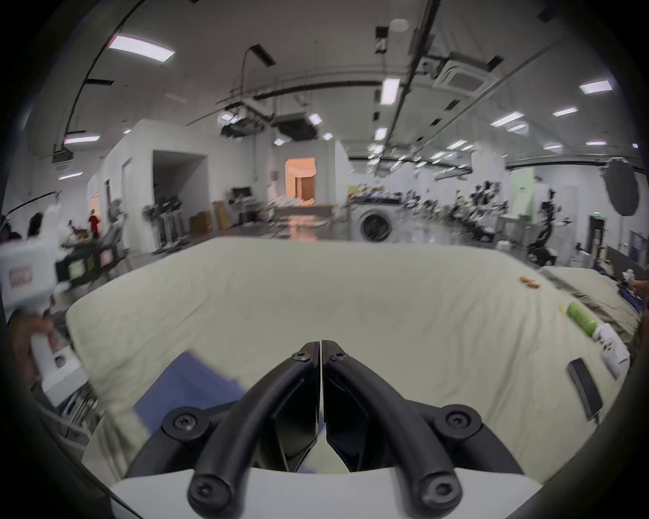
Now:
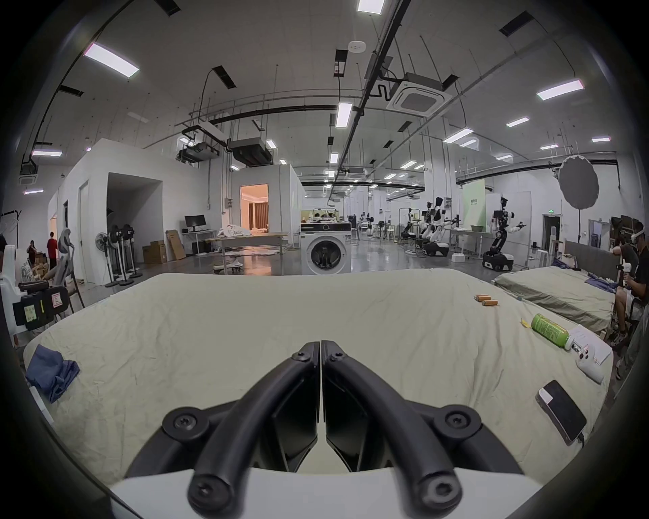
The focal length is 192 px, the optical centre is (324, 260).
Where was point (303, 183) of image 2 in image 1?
[350, 158]
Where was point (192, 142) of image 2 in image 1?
[235, 118]
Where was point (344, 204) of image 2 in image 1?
[390, 181]
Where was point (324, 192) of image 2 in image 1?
[370, 167]
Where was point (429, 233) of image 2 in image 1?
[476, 217]
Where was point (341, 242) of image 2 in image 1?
[390, 216]
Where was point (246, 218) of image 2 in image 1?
[292, 191]
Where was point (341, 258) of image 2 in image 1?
[390, 232]
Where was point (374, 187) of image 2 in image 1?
[421, 165]
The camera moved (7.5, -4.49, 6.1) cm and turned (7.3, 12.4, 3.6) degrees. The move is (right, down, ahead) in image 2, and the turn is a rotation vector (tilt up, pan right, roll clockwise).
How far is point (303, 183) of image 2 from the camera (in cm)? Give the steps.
Same point in image 1: (350, 158)
Lens distortion: too large to triangulate
Depth ≈ 806.4 cm
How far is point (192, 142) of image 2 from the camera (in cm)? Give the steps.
Same point in image 1: (235, 118)
Lens distortion: too large to triangulate
Depth ≈ 433.2 cm
